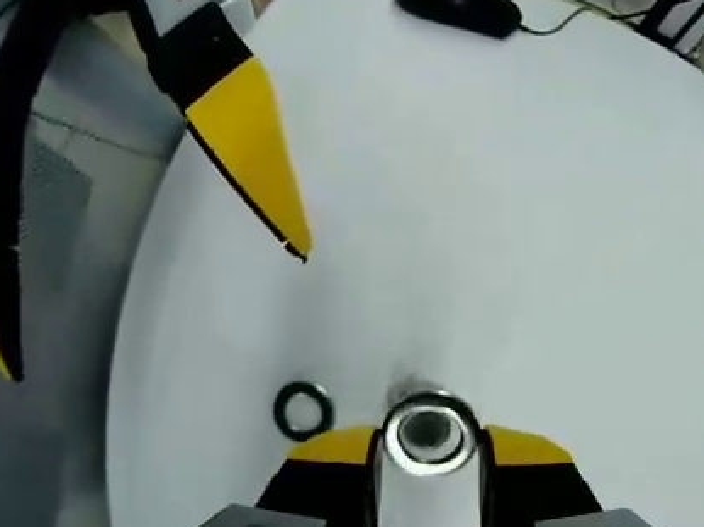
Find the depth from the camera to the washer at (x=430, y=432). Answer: 125 millimeters
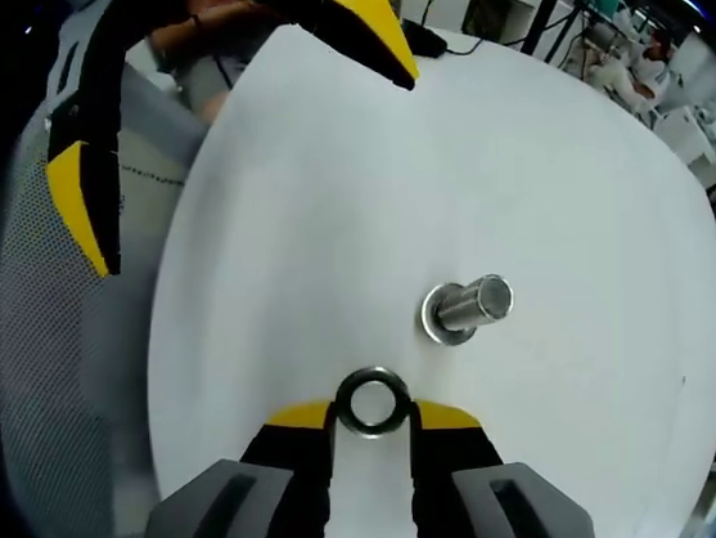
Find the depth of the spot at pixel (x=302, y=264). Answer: 168 millimeters
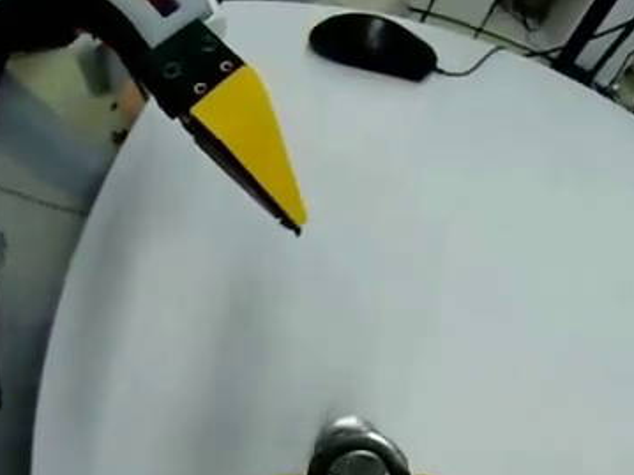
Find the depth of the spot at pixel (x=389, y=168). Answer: 256 millimeters
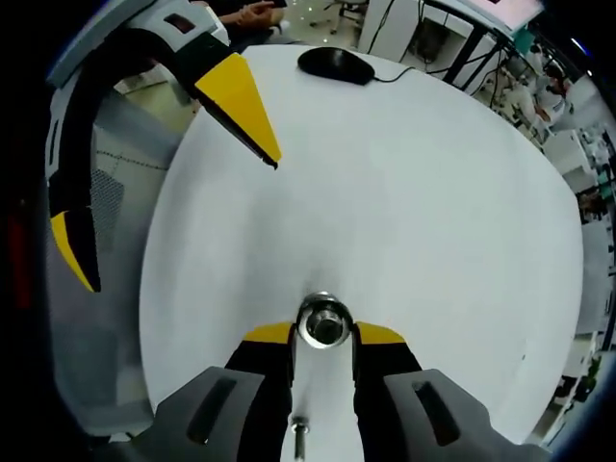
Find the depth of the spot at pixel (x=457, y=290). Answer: 178 millimeters
